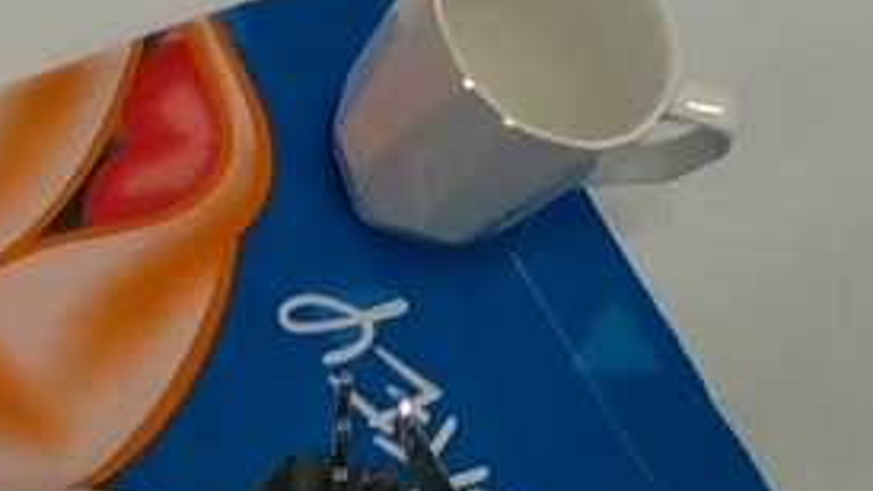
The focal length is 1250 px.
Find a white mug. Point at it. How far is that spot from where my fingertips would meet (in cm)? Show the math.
Where the fingertips would meet: pixel (339, 490), depth ≈ 14.9 cm
White mug: pixel (457, 129), depth ≈ 35.9 cm
Forward = object depth - fingertip depth = 35.9 - 14.9 = 21.0 cm
Right of the fingertips ≈ 2.6 cm
Down from the fingertips ≈ -8.0 cm
Distance = sqrt(forward^2 + right^2 + down^2) = sqrt(21.0^2 + 2.6^2 + (-8.0)^2) = 22.6 cm
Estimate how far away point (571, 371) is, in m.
0.46
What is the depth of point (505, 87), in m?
0.43
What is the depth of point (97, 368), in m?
0.39
